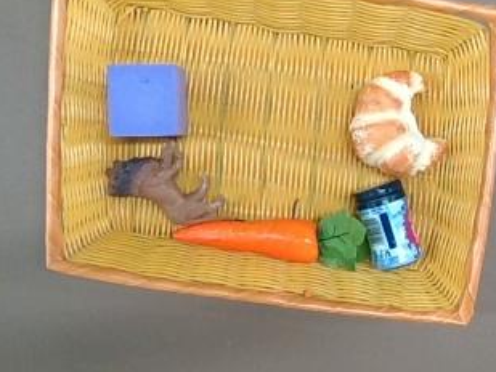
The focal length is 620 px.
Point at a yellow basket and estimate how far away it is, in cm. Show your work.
Position in the image: (278, 52)
Endpoints: (49, 109), (494, 168)
Size in the image = sqrt((494 - 49)^2 + (168 - 109)^2) = 449 px
Actual size: about 39.4 cm
Depth = focal length * actual size / size in the image = 620 * 39.4 / 449 = 54.4 cm
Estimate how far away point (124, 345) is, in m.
0.627
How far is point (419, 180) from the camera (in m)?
0.610
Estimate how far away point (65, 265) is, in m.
0.552
